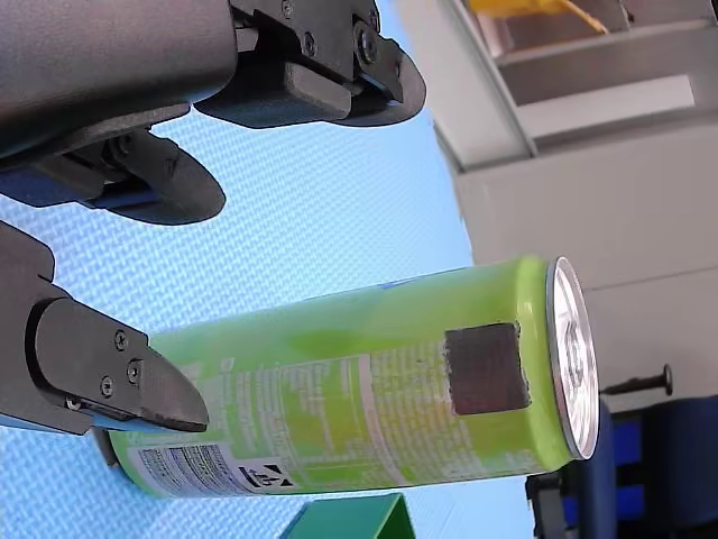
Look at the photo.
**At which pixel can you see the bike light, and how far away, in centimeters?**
no bike light in this image

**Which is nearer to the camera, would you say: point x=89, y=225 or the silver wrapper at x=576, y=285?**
no silver wrapper visible

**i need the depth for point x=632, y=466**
225.7 centimetres

